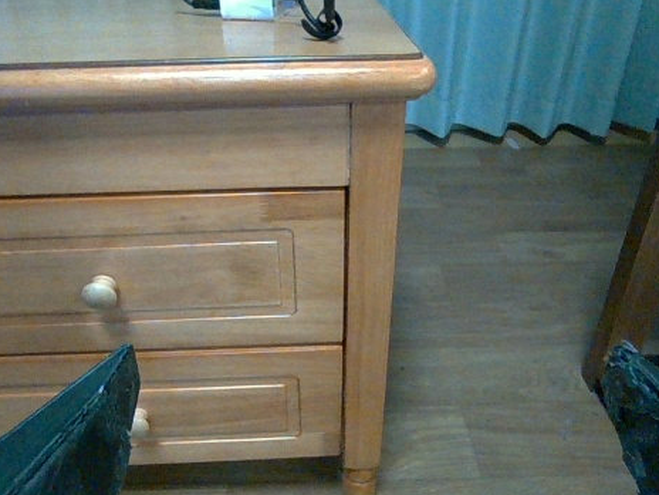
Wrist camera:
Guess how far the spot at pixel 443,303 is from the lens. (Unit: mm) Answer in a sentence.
Relative to the camera, the spot at pixel 443,303 sits at a depth of 919 mm.

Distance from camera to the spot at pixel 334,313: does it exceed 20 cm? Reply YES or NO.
YES

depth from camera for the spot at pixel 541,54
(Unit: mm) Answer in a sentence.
Relative to the camera, the spot at pixel 541,54 sits at a depth of 1382 mm.

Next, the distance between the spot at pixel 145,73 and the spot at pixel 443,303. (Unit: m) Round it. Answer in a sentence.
distance from the spot at pixel 145,73 to the spot at pixel 443,303 is roughly 0.68 m

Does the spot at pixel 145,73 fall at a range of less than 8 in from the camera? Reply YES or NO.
NO

